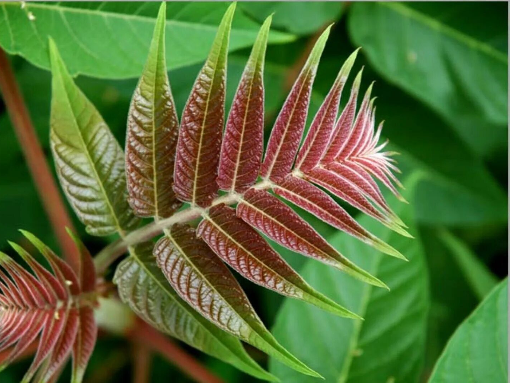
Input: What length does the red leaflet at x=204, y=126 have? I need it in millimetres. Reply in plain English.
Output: close to 36mm
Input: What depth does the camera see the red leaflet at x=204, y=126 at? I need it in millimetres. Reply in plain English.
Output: Somewhere near 174mm.
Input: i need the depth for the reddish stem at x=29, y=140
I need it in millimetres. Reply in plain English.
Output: It's about 224mm away.
